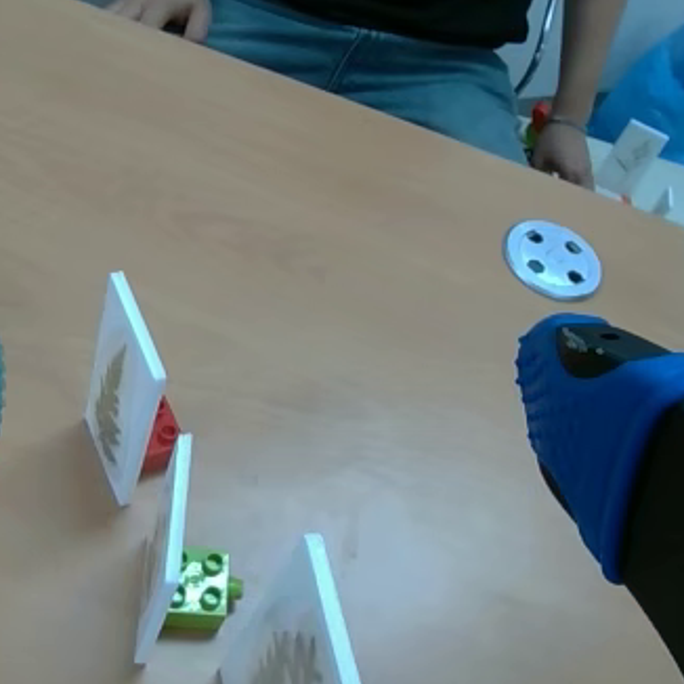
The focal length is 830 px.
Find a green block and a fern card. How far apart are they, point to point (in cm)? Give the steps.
Green block: at (206, 594), depth: about 37.8 cm
Fern card: at (126, 385), depth: about 36.4 cm
Gap across the image: about 10.3 cm
Depth gap = 37.8 - 36.4 = 1.4 cm
Total distance = sqrt(gap across the image^2 + depth gap^2) = sqrt(10.3^2 + 1.4^2) = 10.4 cm
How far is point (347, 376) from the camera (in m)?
0.502
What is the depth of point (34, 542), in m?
0.390
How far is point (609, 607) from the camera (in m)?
0.451
